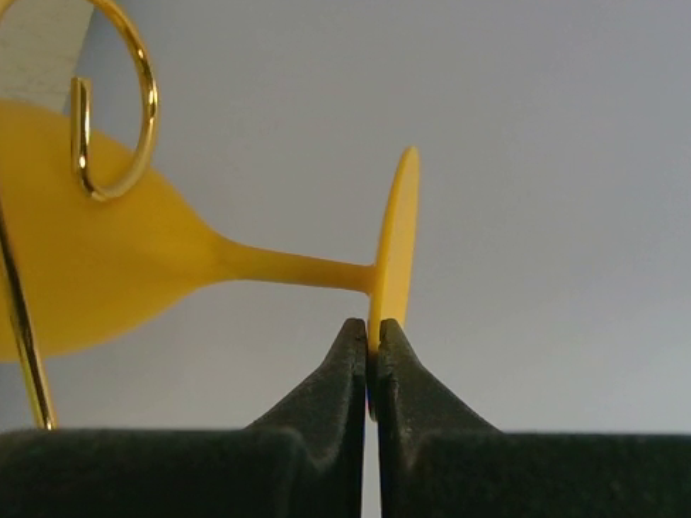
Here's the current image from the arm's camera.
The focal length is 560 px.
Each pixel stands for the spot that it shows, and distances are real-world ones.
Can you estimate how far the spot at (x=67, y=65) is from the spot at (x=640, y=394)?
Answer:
I get 51.0 cm.
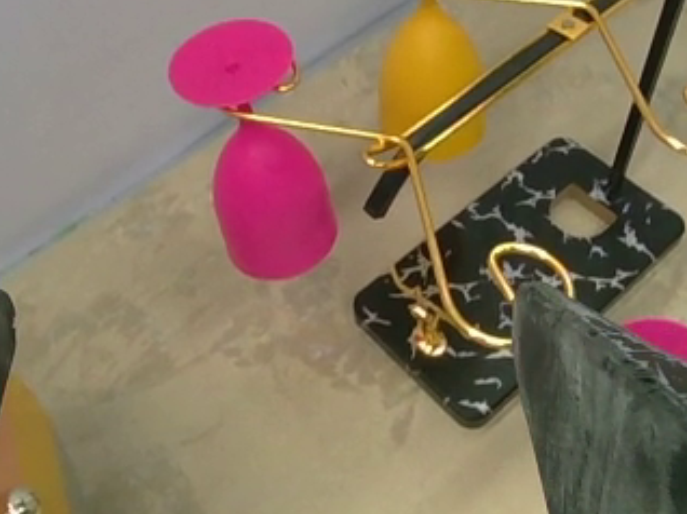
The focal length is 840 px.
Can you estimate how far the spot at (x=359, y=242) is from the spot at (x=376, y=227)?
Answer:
I get 2.2 cm.
